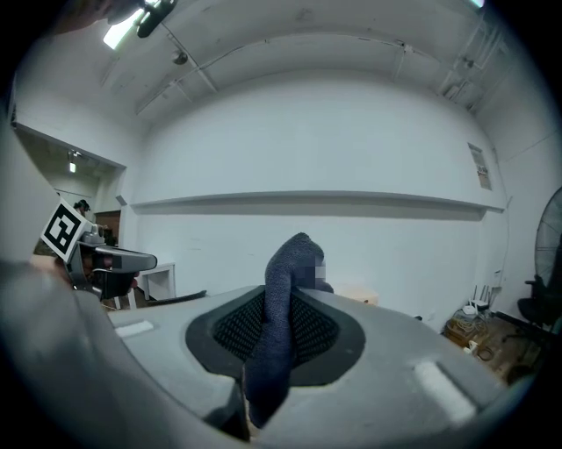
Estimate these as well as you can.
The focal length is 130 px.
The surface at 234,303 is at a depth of 73 mm.
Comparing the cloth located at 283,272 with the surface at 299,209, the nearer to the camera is the cloth located at 283,272.
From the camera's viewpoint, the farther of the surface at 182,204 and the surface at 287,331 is the surface at 182,204.
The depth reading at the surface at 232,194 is 1049 mm.
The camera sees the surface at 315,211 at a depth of 1028 mm.
